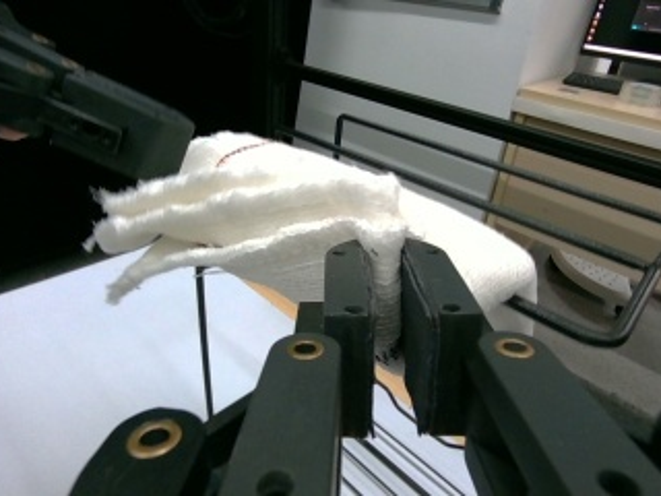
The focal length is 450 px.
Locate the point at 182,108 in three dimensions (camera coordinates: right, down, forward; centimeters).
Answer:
(-48.2, -45.7, 147.7)

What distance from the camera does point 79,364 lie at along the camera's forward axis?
432mm

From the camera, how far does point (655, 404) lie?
4.073 ft

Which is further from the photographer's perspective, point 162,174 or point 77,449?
point 77,449

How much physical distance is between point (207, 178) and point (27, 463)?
0.32 m

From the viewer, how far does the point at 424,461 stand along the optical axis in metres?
0.37

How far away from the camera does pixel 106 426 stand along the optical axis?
1.241ft

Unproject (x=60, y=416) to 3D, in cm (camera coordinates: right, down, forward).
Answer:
(-22.7, 14.2, 38.3)

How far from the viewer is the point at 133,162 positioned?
154mm

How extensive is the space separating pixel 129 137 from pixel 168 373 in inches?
13.09

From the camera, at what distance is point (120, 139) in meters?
0.15

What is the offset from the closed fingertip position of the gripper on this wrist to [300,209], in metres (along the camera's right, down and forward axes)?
(-0.021, -0.018, 0.027)

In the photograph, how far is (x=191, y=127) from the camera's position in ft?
0.53

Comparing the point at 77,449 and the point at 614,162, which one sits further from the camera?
the point at 614,162

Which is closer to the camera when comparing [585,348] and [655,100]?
[655,100]

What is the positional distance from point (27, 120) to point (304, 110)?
1620 millimetres

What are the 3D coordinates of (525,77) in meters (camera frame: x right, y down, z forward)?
(0.541, -0.472, 1.223)

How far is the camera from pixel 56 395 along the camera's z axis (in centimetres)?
40.0

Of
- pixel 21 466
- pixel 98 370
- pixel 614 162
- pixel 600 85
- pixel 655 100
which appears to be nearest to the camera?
pixel 21 466

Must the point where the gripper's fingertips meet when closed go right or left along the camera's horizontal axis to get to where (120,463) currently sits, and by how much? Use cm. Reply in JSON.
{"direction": "left", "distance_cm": 3.4}

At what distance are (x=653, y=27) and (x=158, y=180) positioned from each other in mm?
1644

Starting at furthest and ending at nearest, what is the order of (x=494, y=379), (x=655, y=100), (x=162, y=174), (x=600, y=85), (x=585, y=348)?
(x=585, y=348) → (x=600, y=85) → (x=655, y=100) → (x=162, y=174) → (x=494, y=379)

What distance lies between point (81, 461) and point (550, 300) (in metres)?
1.63

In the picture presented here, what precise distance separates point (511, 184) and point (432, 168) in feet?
0.83

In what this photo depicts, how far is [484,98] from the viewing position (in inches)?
50.37

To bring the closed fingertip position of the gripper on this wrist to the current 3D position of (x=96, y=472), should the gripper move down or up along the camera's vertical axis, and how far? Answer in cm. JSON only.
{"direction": "down", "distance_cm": 1.7}

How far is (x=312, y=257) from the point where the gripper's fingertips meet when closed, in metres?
0.02
